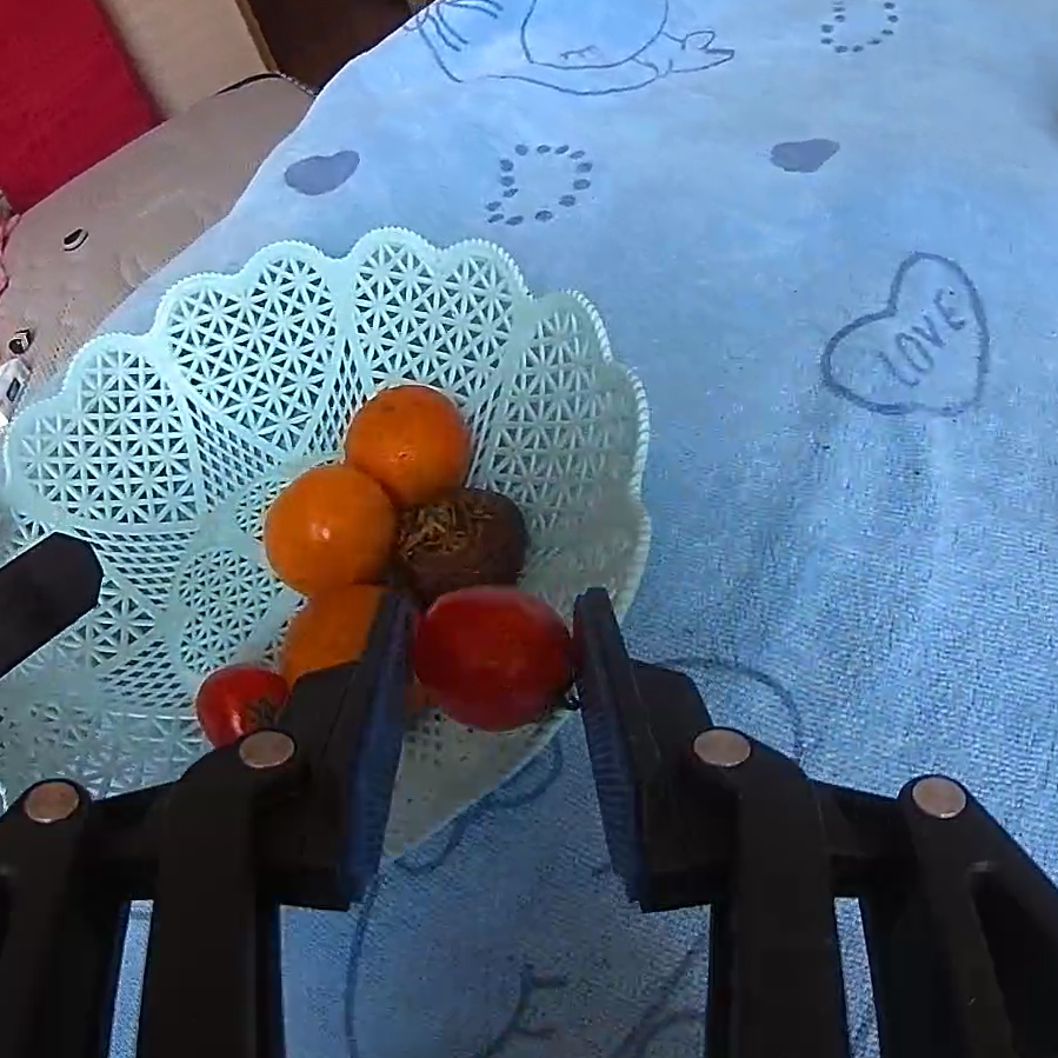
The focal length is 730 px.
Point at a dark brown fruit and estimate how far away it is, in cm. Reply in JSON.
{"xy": [461, 540], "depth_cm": 18.9}
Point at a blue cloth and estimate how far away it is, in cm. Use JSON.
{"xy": [912, 348], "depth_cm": 21.0}
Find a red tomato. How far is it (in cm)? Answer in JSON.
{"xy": [494, 657], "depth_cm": 10.8}
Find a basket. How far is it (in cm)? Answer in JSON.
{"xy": [167, 439], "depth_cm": 25.2}
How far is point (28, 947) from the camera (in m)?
0.043
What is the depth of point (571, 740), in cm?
16.6
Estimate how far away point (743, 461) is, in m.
0.206
